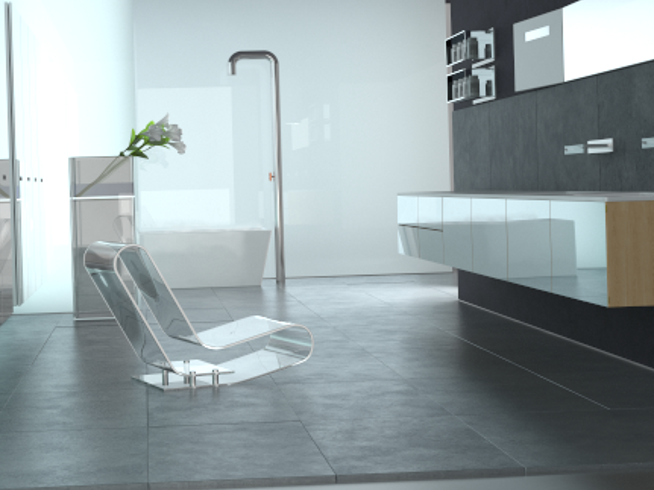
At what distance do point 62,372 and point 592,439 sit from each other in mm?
3853

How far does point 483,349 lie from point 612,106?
1910mm

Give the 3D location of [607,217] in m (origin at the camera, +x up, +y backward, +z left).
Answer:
(0.14, -6.90, -1.40)

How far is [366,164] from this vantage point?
17118 millimetres

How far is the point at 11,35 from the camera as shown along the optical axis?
9590mm

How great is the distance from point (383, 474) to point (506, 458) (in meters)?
0.59

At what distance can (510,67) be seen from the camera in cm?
1125

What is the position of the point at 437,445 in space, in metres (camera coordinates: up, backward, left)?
(-0.90, -6.14, -0.49)

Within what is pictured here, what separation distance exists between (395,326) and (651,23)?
12.6ft

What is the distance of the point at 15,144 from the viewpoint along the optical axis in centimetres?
966

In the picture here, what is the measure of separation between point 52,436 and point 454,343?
4.08 m

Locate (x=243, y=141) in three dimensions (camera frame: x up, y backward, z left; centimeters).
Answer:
(130, -1690, 106)

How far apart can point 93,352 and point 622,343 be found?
3.73 meters

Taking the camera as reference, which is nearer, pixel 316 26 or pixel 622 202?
pixel 622 202

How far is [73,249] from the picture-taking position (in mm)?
12103

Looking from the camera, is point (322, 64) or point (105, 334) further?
point (322, 64)

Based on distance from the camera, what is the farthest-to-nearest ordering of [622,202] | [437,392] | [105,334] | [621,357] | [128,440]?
[105,334] → [621,357] → [437,392] → [622,202] → [128,440]

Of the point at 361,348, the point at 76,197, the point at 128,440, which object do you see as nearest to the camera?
the point at 128,440

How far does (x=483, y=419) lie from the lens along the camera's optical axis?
6781 millimetres

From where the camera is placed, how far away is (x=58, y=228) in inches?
506

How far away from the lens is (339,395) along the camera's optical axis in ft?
25.0

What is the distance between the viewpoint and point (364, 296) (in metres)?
14.1

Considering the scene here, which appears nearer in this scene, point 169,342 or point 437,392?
point 437,392
